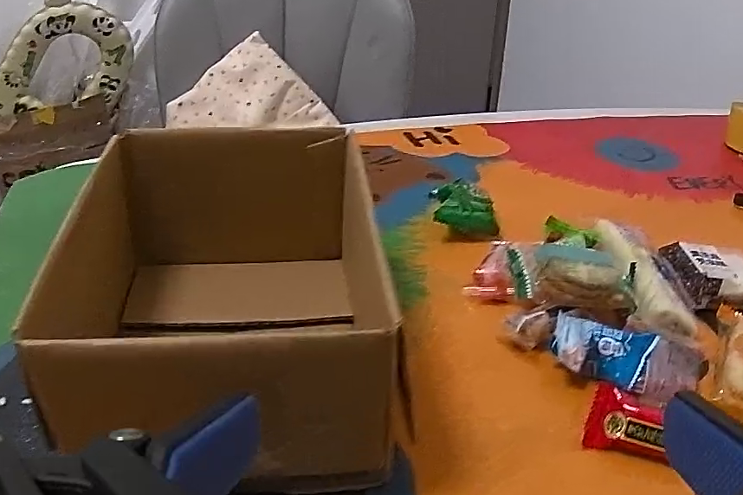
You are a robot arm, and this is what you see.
distance from the grey chair @ 289,31 to the red packet @ 623,425 (cm) = 100.7
the green packet @ 467,208 z distance from camera (cm) = 47.1
the green packet @ 467,208 - width (cm) = 4.6
which nearer the red packet @ 623,425 or the grey chair @ 289,31 = red packet
